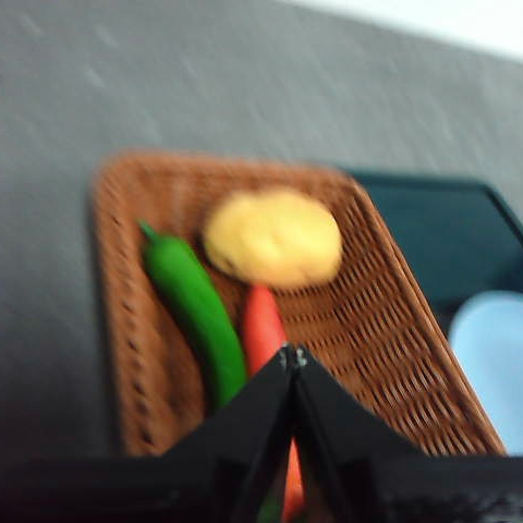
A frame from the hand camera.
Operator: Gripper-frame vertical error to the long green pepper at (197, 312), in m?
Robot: In the end effector's frame, the vertical correction needed to align with the long green pepper at (197, 312) is 0.053 meters down.
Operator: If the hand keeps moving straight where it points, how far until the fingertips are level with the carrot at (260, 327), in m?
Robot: Approx. 0.156 meters.
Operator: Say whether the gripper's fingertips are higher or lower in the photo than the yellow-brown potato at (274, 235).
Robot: The gripper's fingertips are lower in the photo.
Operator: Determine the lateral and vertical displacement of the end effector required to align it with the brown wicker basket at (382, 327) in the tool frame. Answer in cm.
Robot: Move the gripper 5.9 centimeters to the right and 8.4 centimeters down.
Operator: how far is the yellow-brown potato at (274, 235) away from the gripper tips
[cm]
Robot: Close to 18.1 centimeters.
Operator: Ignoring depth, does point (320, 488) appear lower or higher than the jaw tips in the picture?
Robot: Point (320, 488) is lower in the picture.
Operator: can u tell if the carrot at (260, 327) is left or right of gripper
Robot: That's left.
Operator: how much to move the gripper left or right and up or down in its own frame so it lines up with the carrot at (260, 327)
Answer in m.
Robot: To center the carrot at (260, 327) on the tool axis, the gripper moves 0.020 meters to the left and 0.068 meters down.
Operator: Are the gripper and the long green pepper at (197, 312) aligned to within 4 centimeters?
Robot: No.
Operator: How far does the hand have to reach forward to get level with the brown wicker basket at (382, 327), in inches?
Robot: 7.3 inches along the approach axis.
